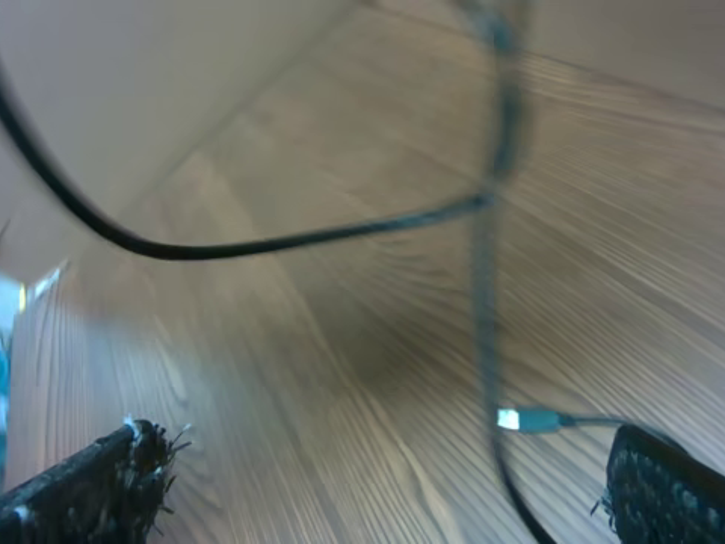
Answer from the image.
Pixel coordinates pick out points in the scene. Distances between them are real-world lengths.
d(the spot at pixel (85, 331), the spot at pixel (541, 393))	637 mm
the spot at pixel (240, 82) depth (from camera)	850 mm
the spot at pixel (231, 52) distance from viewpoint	818 mm
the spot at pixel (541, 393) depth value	344 mm
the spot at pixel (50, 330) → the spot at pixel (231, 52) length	521 mm
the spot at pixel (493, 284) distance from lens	412 mm
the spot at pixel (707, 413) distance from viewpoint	285 mm
